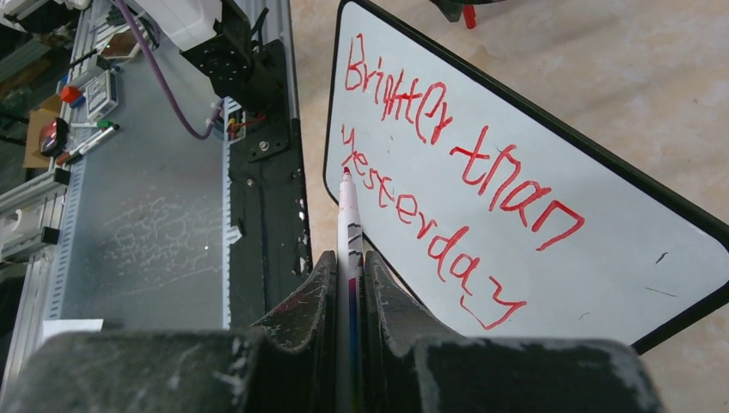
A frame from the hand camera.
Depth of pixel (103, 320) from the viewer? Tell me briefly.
The range from the camera to pixel (103, 320) is 55 cm.

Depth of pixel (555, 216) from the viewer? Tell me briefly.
The range from the camera to pixel (555, 216) is 20 cm.

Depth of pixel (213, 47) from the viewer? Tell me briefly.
The range from the camera to pixel (213, 47) is 41 cm.

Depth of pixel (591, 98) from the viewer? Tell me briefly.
The range from the camera to pixel (591, 98) is 36 cm.

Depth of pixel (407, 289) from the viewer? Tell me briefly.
The range from the camera to pixel (407, 289) is 36 cm.

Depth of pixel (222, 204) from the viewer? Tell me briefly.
The range from the camera to pixel (222, 204) is 52 cm.

